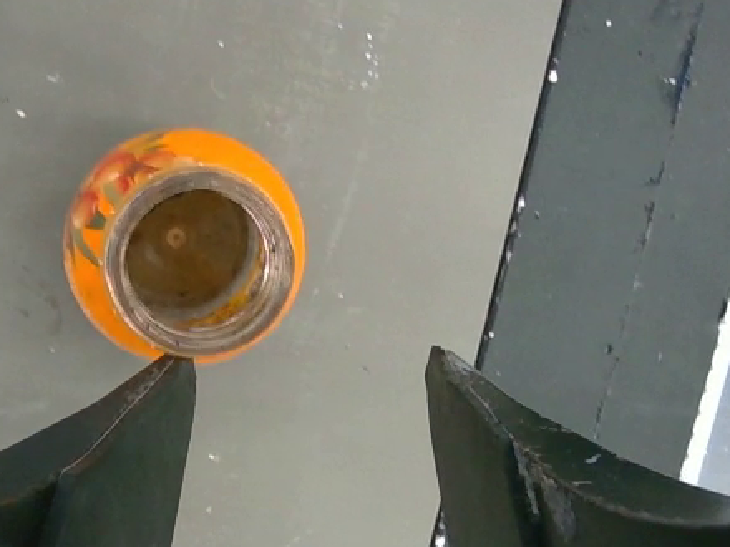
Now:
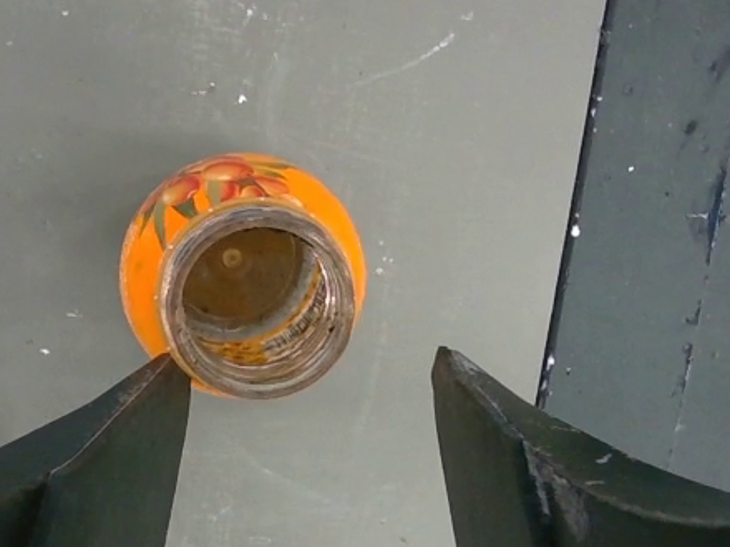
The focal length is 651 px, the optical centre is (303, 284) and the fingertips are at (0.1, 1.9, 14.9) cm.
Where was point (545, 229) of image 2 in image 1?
[525, 69]
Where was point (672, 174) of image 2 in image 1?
[646, 35]
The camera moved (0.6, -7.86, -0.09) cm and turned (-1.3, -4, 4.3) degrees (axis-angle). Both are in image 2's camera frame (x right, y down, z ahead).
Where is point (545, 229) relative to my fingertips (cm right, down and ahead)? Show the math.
Same point in image 1: (525, 69)
Lens distortion: small
Corrected for the turn = (525, 69) rotated by (1.3, 4, -4.3) degrees = (561, 28)
Parallax in y = 28 - 229 = -201 px
Pixels from centre = 28 - 284 = -256 px
Depth = (focal length * move down - pixels from centre * move ahead) / parallax = (651 * (-7.86) - (-256) * (-0.09)) / (-201) = (-5116.86 - 23.04) / (-201) = -5139.9 / (-201) = 25.6 cm
Right of the camera = (x - centre x) * depth / focal length = (545 - 303) * 25.6 / 651 = 9.5 cm
Down from the camera = (y - centre y) * depth / focal length = (229 - 284) * 25.6 / 651 = -2.2 cm
From the fingertips = (right, down, depth) - fingertips = (9.5, -2.2, 25.6) - (0.1, 1.9, 14.9) = (9.4, -4.1, 10.7) cm
Between the fingers? no
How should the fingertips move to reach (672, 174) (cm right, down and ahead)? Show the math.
Same point in image 1: (646, 35)
Lens distortion: small
Corrected for the turn = (646, 35) rotated by (1.3, 4, -4.3) degrees = (688, -21)
Parallax in y = -21 - 174 = -195 px
Pixels from centre = -21 - 284 = -305 px
Depth = (focal length * move down - pixels from centre * move ahead) / parallax = (651 * (-7.86) - (-305) * (-0.09)) / (-195) = (-5116.86 - 27.45) / (-195) = -5144.31 / (-195) = 26.4 cm
Right of the camera = (x - centre x) * depth / focal length = (672 - 303) * 26.4 / 651 = 15.0 cm
Down from the camera = (y - centre y) * depth / focal length = (174 - 284) * 26.4 / 651 = -4.5 cm
From the fingertips = (right, down, depth) - fingertips = (15.0, -4.5, 26.4) - (0.1, 1.9, 14.9) = (14.9, -6.4, 11.5) cm
Between the fingers? no
